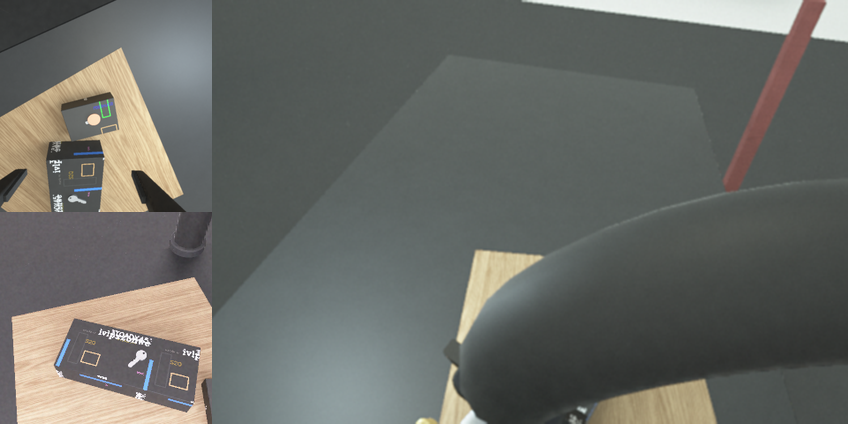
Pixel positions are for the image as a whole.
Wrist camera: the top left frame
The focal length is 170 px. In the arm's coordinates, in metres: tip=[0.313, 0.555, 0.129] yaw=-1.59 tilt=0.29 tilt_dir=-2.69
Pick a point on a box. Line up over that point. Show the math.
Box: pixel (83, 110)
Spot straight below the gripper: (73, 84)
Gap right in the image ~ 0.015 m
Gap up in the image ~ -0.035 m
Image right, in the arm's axes = (cos(yaw), sin(yaw)) = (cos(-1.59), sin(-1.59)) = (-0.019, -1.000)
Image up, in the arm's axes = (-sin(yaw), cos(yaw)) = (1.000, -0.019)
Move = gap right * image right + gap up * image up = 0.015 * (-0.019, -1.000) + (-0.035) * (1.000, -0.019) = (-0.035, -0.014) m
Target = tip + move = (0.313, 0.555) + (-0.035, -0.014) = (0.278, 0.541) m
Length of the move = sqrt((-0.035)**2 + (-0.014)**2) = 0.038 m
Lined up already (within 0.02 m)? 0.038 >= 0.02, so no
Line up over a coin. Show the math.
Coin: pixel (93, 119)
Spot straight below the gripper: (73, 84)
Gap right in the image ~ 0.032 m
Gap up in the image ~ -0.052 m
Image right, in the arm's axes = (cos(yaw), sin(yaw)) = (cos(-1.59), sin(-1.59)) = (-0.019, -1.000)
Image up, in the arm's axes = (-sin(yaw), cos(yaw)) = (1.000, -0.019)
Move = gap right * image right + gap up * image up = 0.032 * (-0.019, -1.000) + (-0.052) * (1.000, -0.019) = (-0.053, -0.031) m
Target = tip + move = (0.313, 0.555) + (-0.053, -0.031) = (0.260, 0.524) m
Length of the move = sqrt((-0.053)**2 + (-0.031)**2) = 0.061 m
Lined up already (within 0.02 m)? 0.061 >= 0.02, so no
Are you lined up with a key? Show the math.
Key: pixel (75, 198)
Spot straight below the gripper: (73, 84)
Gap right in the image ~ -0.006 m
Gap up in the image ~ -0.213 m
Image right, in the arm's axes = (cos(yaw), sin(yaw)) = (cos(-1.59), sin(-1.59)) = (-0.019, -1.000)
Image up, in the arm's axes = (-sin(yaw), cos(yaw)) = (1.000, -0.019)
Move = gap right * image right + gap up * image up = -0.006 * (-0.019, -1.000) + (-0.213) * (1.000, -0.019) = (-0.213, 0.010) m
Target = tip + move = (0.313, 0.555) + (-0.213, 0.010) = (0.100, 0.565) m
Length of the move = sqrt((-0.213)**2 + 0.010**2) = 0.213 m
Lined up (within 0.02 m)? 0.213 >= 0.02, so no
